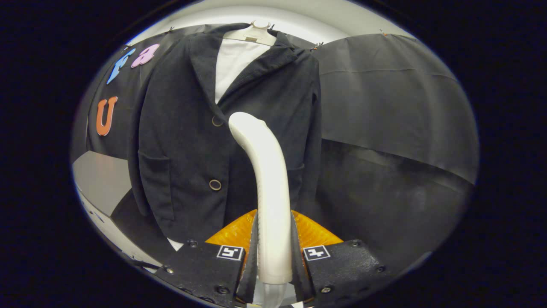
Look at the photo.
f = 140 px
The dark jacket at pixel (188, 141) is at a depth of 18 cm.
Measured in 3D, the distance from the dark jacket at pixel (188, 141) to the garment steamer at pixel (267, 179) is 15 cm.
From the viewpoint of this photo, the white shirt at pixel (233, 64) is 19 cm away.
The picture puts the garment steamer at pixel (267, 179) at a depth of 12 cm.
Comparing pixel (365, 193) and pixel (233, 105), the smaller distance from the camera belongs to pixel (233, 105).
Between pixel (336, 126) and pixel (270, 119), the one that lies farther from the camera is pixel (336, 126).
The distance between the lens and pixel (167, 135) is 16 cm.
